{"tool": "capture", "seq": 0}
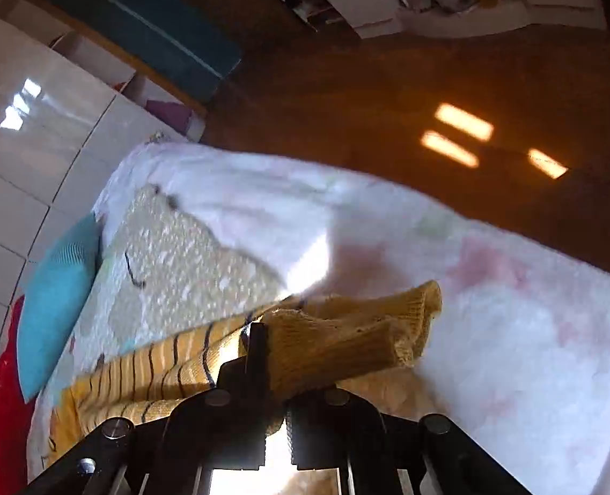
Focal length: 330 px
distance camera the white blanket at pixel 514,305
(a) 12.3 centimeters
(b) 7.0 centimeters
a
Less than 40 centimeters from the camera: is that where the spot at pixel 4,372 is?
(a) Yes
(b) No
b
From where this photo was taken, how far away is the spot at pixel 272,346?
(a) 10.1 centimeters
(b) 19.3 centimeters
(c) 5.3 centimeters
a
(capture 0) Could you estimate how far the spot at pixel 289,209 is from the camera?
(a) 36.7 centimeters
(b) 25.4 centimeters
b
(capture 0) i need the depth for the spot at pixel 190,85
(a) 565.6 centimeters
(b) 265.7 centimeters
b
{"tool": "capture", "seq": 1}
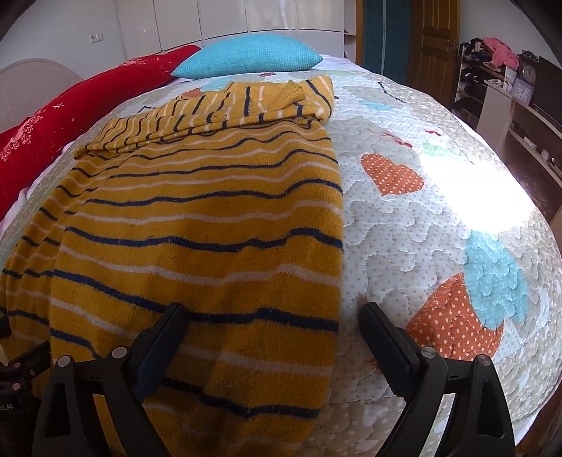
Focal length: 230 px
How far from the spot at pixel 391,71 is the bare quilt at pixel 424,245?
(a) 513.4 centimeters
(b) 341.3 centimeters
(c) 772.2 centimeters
b
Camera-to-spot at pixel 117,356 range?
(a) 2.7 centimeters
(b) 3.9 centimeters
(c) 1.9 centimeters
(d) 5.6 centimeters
d
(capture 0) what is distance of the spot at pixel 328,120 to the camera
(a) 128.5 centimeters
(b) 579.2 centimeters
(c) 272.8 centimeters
a
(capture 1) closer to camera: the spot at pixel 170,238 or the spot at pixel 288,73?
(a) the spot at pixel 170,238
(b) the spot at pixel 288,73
a
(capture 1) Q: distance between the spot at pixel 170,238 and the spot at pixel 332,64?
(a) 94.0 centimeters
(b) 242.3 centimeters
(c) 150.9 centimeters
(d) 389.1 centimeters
a
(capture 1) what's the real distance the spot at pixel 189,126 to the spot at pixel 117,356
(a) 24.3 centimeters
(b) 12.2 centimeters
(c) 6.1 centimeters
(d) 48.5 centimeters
a
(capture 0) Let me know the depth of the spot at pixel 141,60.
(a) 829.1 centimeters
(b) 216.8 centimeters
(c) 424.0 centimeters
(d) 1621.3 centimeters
b
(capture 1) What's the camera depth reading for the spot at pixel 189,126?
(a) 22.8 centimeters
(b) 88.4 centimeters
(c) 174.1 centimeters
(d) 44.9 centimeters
a
